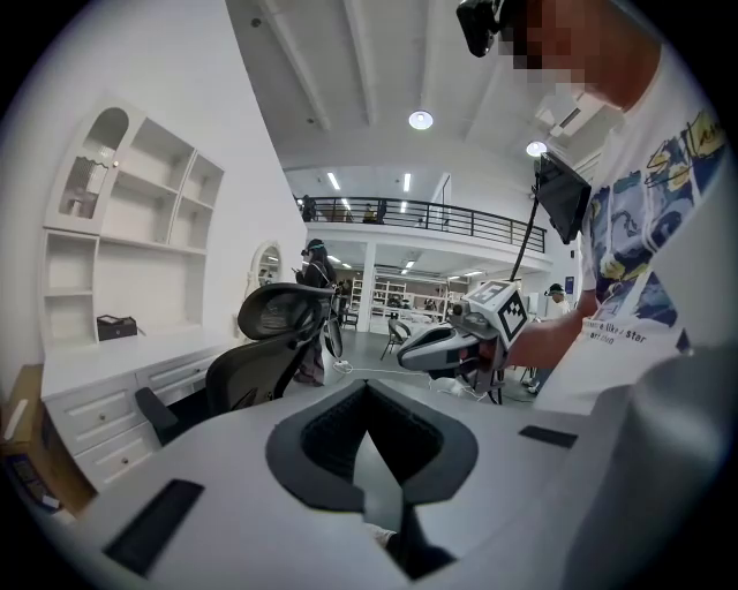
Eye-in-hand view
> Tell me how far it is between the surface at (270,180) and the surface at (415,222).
3.73 m
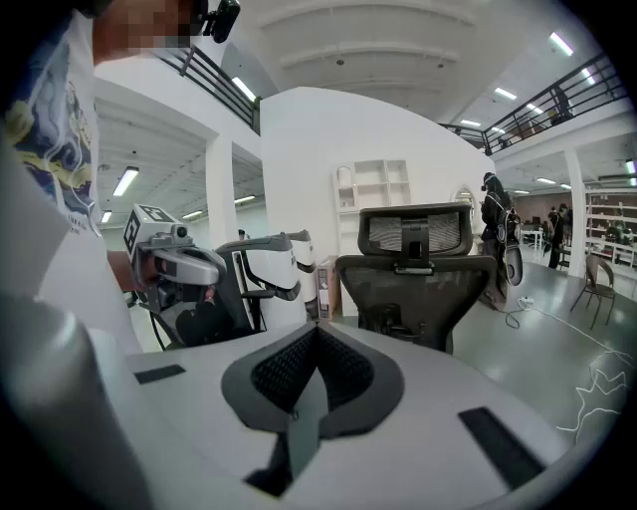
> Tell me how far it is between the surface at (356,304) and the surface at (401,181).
1.72 m
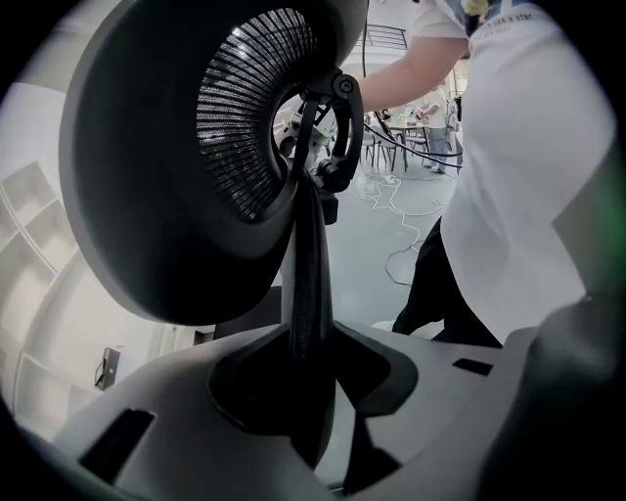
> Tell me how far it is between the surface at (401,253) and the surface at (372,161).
2.21 m
